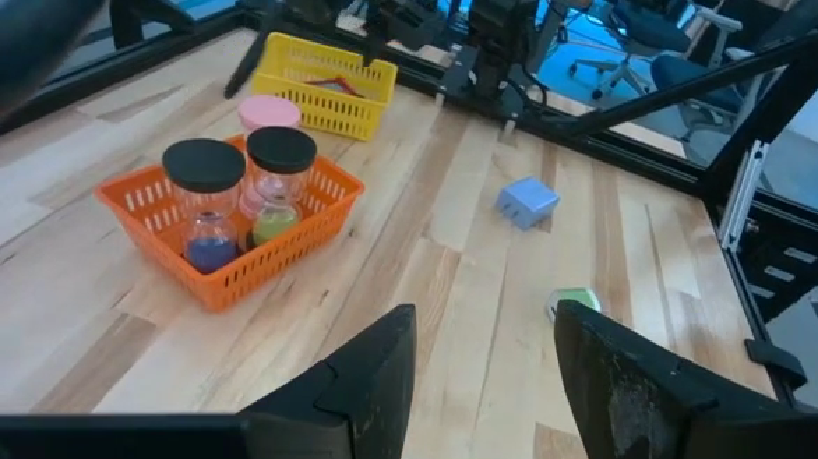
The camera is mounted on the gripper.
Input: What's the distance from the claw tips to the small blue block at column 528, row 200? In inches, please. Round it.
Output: 15 inches.
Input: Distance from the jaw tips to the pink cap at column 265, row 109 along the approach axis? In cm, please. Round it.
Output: 25 centimeters.
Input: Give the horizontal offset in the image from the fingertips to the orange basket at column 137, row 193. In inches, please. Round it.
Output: 9 inches left.
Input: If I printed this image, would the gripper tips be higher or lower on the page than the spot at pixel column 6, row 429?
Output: Higher.
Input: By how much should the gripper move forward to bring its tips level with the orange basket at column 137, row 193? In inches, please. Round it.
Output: 8 inches.
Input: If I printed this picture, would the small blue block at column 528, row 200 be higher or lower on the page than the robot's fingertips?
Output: Higher.
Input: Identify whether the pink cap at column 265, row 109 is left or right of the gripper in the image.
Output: Left.
